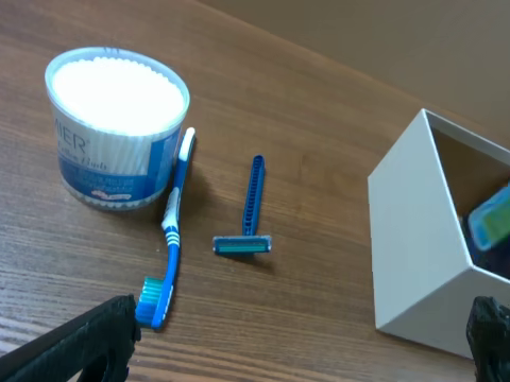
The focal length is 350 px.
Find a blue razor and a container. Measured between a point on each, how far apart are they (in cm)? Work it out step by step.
Blue razor: at (248, 244), depth ~ 25.7 cm
Container: at (114, 163), depth ~ 21.3 cm
Difference in the image plane ~ 9.5 cm
Depth difference = 25.7 - 21.3 = 4.4 cm
Total distance = sqrt(difference in the image plane**2 + depth difference**2) = sqrt(9.5**2 + 4.4**2) = 10.5 cm
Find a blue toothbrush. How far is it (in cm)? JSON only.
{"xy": [156, 293], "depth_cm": 21.6}
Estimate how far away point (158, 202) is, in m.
0.266
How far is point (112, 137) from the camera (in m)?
0.198
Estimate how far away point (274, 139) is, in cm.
37.9
